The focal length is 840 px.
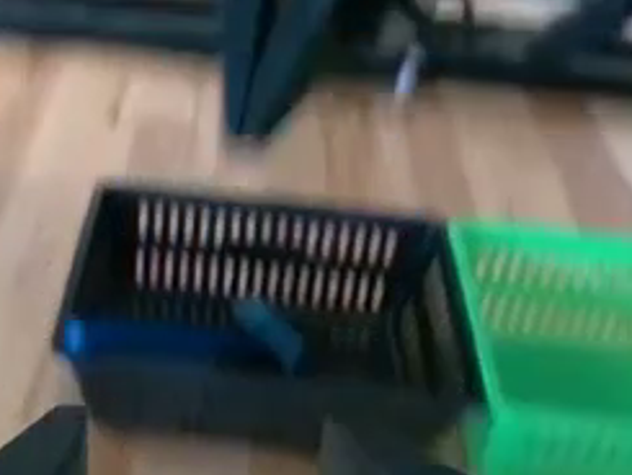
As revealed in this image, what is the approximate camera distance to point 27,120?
0.502m

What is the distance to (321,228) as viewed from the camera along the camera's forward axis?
0.381 m

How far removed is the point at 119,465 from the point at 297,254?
12.9 centimetres

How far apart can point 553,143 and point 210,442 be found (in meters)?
0.345

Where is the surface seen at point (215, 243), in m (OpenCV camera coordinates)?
(-0.046, 0.003, 0.381)

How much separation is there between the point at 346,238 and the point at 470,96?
269 mm

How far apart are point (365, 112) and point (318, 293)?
21.5 cm

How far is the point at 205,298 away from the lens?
39.0cm

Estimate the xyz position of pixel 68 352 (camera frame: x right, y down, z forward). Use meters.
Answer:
(-0.085, 0.039, 0.278)

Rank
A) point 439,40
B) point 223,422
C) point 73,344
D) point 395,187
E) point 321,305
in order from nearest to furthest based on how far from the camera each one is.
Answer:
point 73,344, point 223,422, point 321,305, point 395,187, point 439,40

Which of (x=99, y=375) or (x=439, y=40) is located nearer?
(x=99, y=375)

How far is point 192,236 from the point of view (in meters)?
0.378

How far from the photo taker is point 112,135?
50.4 cm

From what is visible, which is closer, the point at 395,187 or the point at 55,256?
the point at 55,256

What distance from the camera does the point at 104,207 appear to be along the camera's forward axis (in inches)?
14.17

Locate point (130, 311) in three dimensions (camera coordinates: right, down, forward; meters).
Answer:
(-0.085, 0.033, 0.375)

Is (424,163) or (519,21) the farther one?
(519,21)

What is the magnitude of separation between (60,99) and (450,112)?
25.8 centimetres

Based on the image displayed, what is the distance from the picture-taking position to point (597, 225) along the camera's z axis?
0.512 m

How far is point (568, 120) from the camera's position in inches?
24.10

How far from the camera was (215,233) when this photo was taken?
1.242ft

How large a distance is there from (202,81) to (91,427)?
314 mm

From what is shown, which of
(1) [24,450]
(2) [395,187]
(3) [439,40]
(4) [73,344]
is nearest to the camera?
(1) [24,450]
